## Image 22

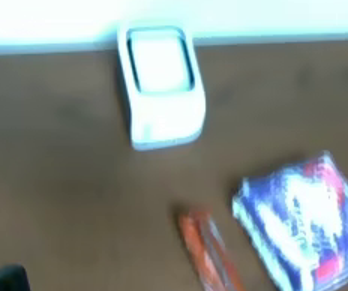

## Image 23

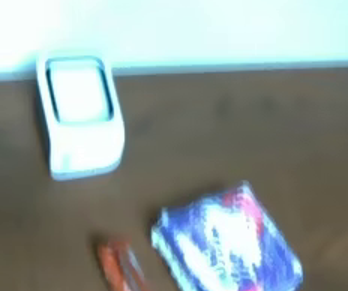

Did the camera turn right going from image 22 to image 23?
yes
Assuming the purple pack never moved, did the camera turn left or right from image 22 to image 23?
right
